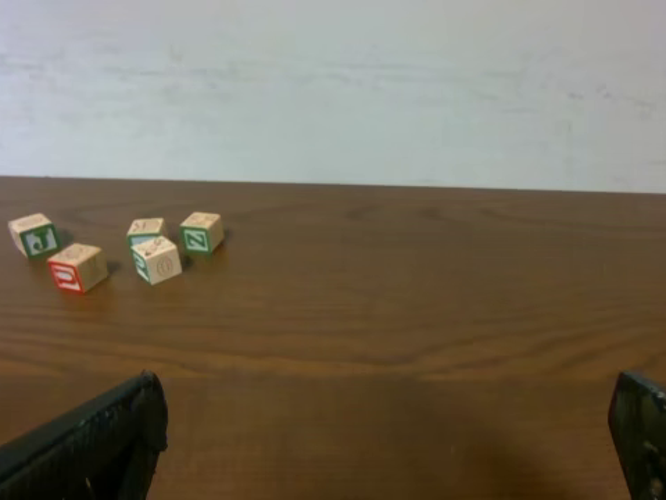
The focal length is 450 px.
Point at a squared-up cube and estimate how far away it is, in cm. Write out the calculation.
Pixel: (77, 264)
Endpoints: (67, 247), (91, 287)
Size in the image = √((91 - 67)² + (287 - 247)²) = 47 px
Physical size ≈ 4.1 cm
Distance from the camera = focal length × physical size / size in the image = 450 × 4.1 / 47 = 39.3 cm
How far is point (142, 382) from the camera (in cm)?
8.6
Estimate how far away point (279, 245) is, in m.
0.47
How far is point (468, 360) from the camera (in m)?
0.34
